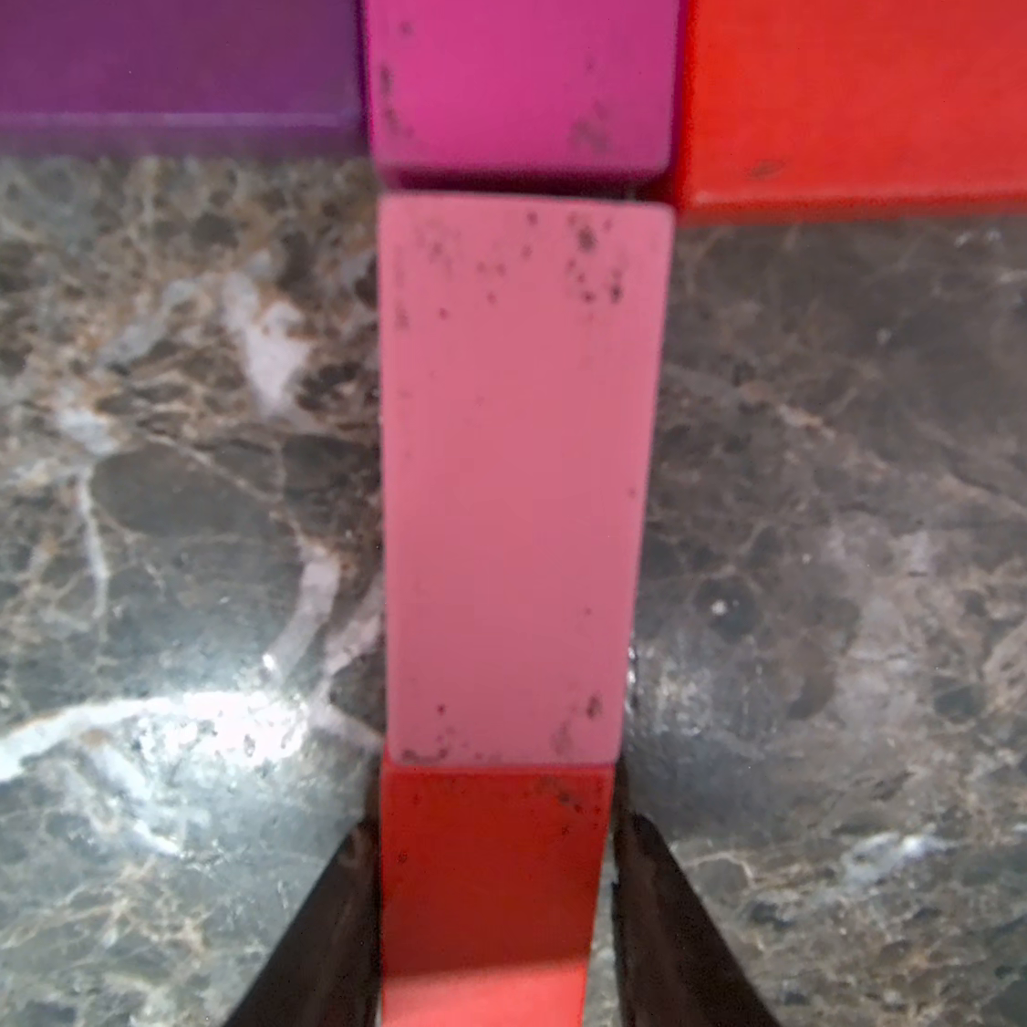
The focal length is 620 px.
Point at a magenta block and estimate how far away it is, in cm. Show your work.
Location: (519, 57)
Edges: (365, 62), (679, 62)
Size in pixels = 679 − 365 = 314 px
Physical size ≈ 2.9 cm
Depth = focal length × physical size ÷ size in pixels = 620 × 2.9 ÷ 314 = 5.7 cm
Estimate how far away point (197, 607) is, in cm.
8.5
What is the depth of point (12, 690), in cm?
8.7
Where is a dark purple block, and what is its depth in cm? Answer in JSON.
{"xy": [8, 35], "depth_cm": 5.4}
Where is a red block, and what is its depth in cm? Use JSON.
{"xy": [975, 67], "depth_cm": 5.9}
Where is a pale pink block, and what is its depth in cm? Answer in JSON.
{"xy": [519, 482], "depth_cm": 6.6}
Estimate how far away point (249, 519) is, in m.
0.08
